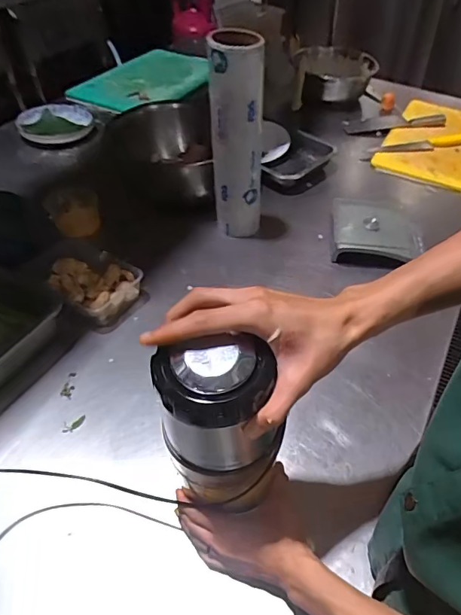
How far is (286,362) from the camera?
0.33m

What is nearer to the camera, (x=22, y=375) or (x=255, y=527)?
(x=255, y=527)

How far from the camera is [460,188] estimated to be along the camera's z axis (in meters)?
1.07

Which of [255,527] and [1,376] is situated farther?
[1,376]

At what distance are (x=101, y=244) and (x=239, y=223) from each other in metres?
0.27

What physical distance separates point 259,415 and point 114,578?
305mm

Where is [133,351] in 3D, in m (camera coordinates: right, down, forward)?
(-0.151, 0.077, 0.717)

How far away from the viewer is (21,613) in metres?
0.44

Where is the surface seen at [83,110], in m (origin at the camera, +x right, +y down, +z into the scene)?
(-0.367, -0.490, 1.315)

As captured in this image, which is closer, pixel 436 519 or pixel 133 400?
pixel 436 519

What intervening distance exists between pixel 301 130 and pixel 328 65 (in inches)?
14.71

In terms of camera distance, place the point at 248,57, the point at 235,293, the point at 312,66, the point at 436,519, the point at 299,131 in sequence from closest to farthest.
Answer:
the point at 436,519
the point at 235,293
the point at 248,57
the point at 299,131
the point at 312,66

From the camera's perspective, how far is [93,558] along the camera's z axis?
1.564ft

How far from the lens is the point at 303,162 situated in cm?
118.3

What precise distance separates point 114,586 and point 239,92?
2.423 feet

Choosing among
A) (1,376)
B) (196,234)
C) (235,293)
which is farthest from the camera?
(196,234)

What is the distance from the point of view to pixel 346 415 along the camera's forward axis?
0.60 metres

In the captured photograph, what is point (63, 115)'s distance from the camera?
4.227ft

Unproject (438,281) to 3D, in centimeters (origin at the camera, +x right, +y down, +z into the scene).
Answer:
(17.1, -2.0, 34.4)

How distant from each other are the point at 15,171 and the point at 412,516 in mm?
1161

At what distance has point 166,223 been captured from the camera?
943 millimetres

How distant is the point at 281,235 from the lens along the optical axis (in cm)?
94.4

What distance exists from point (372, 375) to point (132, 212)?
1.925ft
